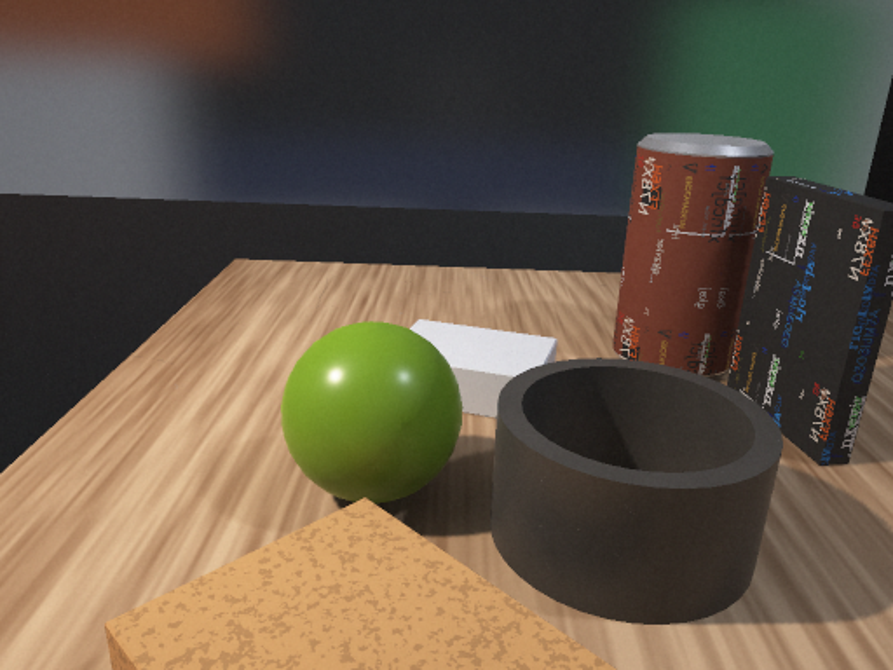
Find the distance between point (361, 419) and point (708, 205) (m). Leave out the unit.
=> 0.21
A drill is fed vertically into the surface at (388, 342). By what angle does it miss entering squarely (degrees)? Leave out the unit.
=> 19
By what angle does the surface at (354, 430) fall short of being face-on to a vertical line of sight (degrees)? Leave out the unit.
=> 75
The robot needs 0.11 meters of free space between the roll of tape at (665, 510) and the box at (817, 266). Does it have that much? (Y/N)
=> N.
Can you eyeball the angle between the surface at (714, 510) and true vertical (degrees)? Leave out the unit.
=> 0
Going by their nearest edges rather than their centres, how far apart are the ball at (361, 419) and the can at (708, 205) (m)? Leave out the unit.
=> 0.14
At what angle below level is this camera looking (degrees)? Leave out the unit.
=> 21
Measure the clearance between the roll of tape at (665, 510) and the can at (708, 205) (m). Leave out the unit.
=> 0.10
